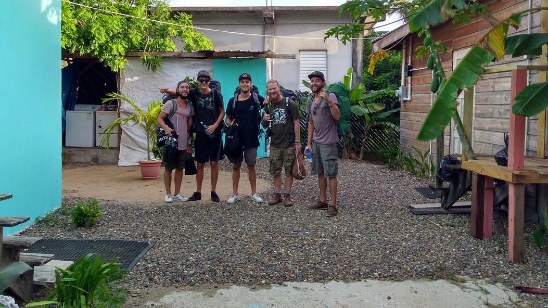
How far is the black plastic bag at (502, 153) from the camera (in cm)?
507.0
